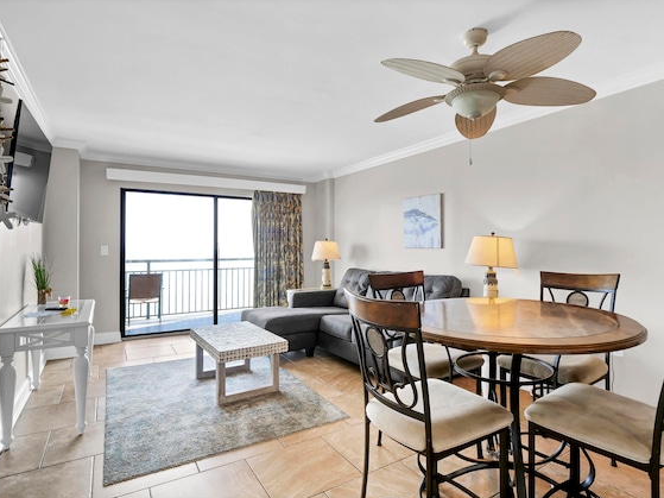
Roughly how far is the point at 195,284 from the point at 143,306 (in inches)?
33.4

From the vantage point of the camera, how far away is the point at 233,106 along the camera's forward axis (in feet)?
10.8

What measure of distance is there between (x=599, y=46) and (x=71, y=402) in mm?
4462

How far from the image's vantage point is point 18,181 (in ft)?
8.63

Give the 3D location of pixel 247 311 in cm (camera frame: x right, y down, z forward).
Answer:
(-101, 76, 472)

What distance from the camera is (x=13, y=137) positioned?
2.45 m

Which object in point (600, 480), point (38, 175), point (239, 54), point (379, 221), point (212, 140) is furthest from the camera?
point (379, 221)

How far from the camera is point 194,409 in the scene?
9.80ft

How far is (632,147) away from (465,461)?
2.40 m

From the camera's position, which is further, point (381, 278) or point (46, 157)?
point (46, 157)

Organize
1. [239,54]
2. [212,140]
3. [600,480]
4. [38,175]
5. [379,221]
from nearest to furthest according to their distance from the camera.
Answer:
1. [600,480]
2. [239,54]
3. [38,175]
4. [212,140]
5. [379,221]

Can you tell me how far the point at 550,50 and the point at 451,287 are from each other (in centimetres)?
253

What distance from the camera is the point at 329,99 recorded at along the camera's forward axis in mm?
3092

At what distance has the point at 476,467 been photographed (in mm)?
1797

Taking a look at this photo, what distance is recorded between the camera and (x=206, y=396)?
3233mm

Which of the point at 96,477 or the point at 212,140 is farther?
the point at 212,140

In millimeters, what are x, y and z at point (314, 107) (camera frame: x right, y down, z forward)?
(-147, -1197, 3290)

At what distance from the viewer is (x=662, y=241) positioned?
2.47 meters

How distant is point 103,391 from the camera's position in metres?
3.38

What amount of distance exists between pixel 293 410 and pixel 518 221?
8.15 ft

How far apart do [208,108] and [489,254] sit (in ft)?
8.70

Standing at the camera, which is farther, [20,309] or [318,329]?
[318,329]

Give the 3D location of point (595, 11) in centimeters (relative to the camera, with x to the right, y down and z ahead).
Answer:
(133, -119, 188)
